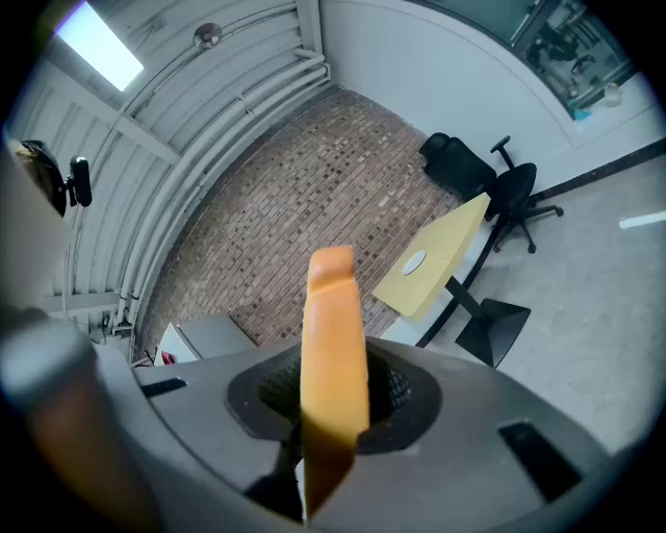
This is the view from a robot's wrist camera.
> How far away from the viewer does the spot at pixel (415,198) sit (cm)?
Roughly 129.2 centimetres from the viewpoint.
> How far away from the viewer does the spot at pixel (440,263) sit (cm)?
Roughly 52.4 centimetres from the viewpoint.
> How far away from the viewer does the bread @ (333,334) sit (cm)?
Roughly 7.5 centimetres from the viewpoint.
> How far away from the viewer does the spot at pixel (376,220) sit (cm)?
Roughly 129.9 centimetres from the viewpoint.
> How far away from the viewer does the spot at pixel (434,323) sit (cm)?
Roughly 125.4 centimetres from the viewpoint.
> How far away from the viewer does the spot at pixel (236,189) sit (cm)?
Roughly 136.5 centimetres from the viewpoint.
